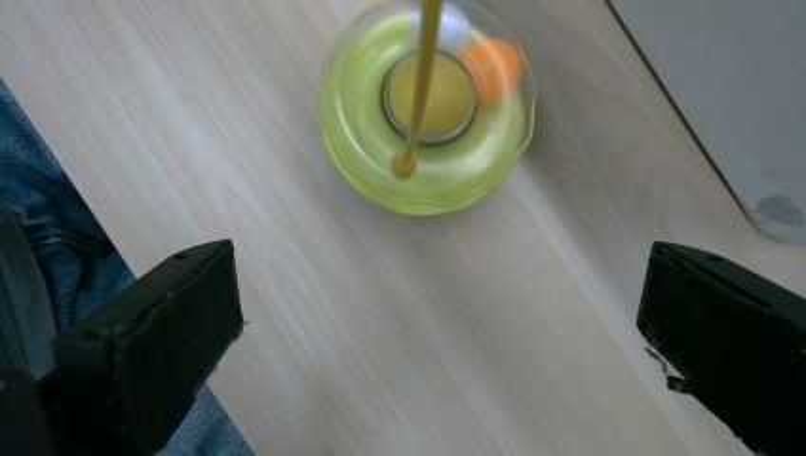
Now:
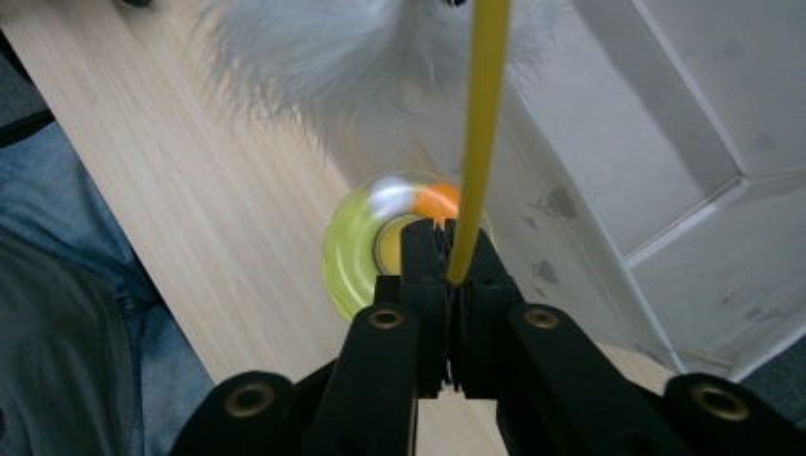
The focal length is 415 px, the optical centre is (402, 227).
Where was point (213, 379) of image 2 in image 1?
hidden
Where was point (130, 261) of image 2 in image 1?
[59, 171]
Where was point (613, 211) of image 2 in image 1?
out of view
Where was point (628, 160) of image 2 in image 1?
out of view
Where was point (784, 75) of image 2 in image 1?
out of view
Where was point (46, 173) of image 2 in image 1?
out of view
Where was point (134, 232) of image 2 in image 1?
[35, 104]
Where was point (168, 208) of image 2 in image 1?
[91, 57]
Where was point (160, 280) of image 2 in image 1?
[89, 186]
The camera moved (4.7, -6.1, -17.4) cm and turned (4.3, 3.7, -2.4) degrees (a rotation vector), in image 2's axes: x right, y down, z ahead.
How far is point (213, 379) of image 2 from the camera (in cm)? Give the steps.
Same point in image 1: hidden, so can't triangulate
Estimated depth ≈ 37.2 cm
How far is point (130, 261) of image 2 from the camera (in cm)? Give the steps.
Same point in image 1: (59, 171)
Lens distortion: small
With the camera's turn undone = (59, 171) rotated by (-4.3, -3.7, 2.4) degrees = (17, 185)
Parallax in x = 17 - 130 = -113 px
Pixels from centre = 17 - 402 = -385 px
Depth = (focal length * move right - pixels from centre * move ahead) / parallax = (415 * 4.7 - (-385) * (-17.4)) / (-113) = (1950.5 - 6699) / (-113) = -4748.5 / (-113) = 42.0 cm
